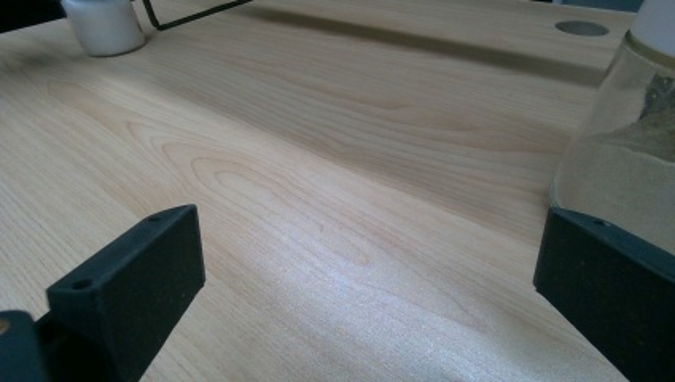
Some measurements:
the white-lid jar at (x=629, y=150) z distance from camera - 0.12 meters
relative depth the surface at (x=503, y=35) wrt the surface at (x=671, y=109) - 0.26 meters
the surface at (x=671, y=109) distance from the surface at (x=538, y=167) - 0.10 meters
